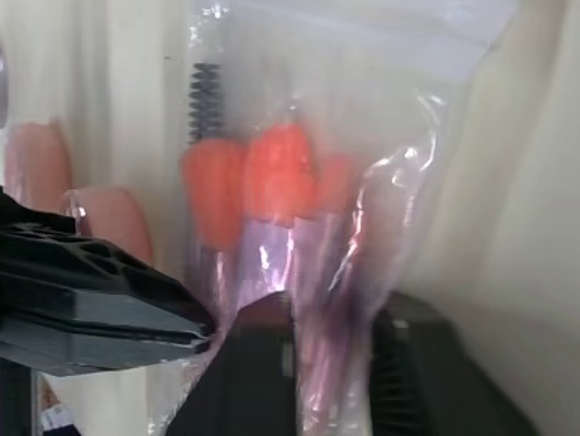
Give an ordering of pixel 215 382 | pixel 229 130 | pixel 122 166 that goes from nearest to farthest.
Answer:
pixel 215 382
pixel 229 130
pixel 122 166

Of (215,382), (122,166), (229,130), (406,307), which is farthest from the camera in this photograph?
(122,166)

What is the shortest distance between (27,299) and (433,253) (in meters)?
0.092

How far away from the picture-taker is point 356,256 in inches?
3.83

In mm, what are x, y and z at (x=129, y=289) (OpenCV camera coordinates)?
(-34, 15, 122)

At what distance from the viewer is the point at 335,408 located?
0.342 ft

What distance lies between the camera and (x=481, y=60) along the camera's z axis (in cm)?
8.1

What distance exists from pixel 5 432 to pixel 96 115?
0.111 meters

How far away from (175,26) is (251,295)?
0.078 meters

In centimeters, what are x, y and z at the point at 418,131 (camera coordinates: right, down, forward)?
(1.9, -1.3, 8.9)

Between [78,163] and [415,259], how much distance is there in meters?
0.177

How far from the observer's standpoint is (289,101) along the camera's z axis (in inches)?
4.34

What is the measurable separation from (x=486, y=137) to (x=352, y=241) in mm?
27

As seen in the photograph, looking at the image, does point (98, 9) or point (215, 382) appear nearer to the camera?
point (215, 382)

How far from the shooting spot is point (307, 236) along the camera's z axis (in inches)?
4.10

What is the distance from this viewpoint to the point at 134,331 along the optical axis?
123 mm

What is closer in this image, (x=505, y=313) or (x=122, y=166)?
(x=505, y=313)

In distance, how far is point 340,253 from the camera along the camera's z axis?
0.100 metres

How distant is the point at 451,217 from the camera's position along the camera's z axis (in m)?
0.087

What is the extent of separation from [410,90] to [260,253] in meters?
0.042

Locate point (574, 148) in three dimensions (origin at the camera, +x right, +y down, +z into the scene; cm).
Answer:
(3.5, -0.8, 7.3)

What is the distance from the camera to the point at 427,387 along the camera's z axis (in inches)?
2.83
